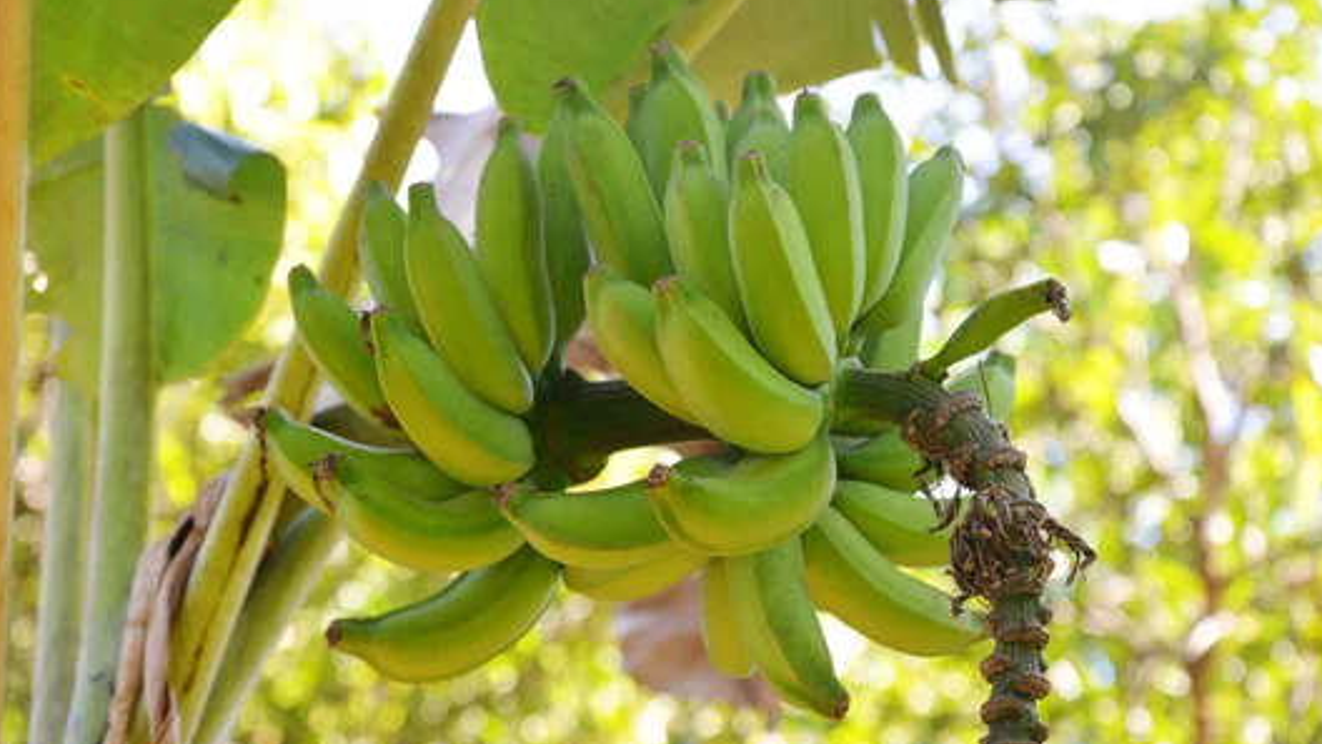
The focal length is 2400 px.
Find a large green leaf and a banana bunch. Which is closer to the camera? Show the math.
Large green leaf: at (184, 244), depth ~ 171.7 cm
Banana bunch: at (689, 339), depth ~ 113.1 cm
Comparison: 113.1 < 171.7
Answer: banana bunch
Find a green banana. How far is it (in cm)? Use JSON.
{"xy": [514, 246], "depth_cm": 128.0}
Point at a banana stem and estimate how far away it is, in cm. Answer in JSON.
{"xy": [118, 437], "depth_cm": 158.2}
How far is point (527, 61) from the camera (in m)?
1.718
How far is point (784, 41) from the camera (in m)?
1.825
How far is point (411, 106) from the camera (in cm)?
146.6
